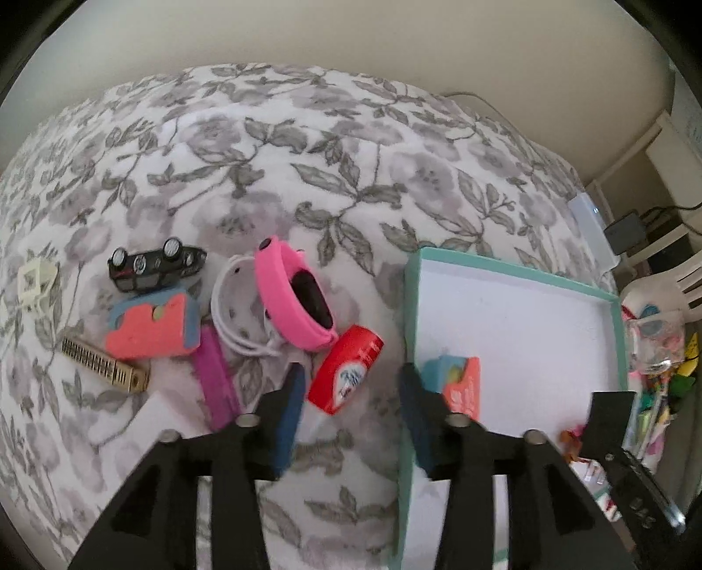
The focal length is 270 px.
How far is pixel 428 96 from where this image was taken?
285 mm

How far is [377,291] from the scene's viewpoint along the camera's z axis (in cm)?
18.3

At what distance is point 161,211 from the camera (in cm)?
17.1

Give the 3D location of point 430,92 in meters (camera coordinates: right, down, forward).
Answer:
(0.117, -0.303, 0.291)

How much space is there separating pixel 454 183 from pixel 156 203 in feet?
0.885

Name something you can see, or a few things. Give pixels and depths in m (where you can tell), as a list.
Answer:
- red-and-white glue tube (347, 373): 0.141 m
- coral-and-blue box (154, 329): 0.122 m
- black toy car (154, 263): 0.131 m
- gold bar (105, 364)
- pink watch (299, 298)
- white cord (233, 307)

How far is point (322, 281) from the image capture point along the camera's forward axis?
178mm

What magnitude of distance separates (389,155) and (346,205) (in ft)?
0.244

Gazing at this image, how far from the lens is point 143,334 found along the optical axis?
0.397 feet

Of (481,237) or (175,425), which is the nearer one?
(175,425)

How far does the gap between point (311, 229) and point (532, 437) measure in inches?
7.01

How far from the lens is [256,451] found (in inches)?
2.64

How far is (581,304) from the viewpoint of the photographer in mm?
219

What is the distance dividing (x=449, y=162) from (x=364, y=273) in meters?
0.166

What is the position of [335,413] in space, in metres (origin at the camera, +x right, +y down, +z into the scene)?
(-0.008, 0.061, 0.139)

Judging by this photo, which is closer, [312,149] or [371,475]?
[371,475]

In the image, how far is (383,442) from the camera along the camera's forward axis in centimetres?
15.3

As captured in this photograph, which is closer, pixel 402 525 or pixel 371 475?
pixel 402 525
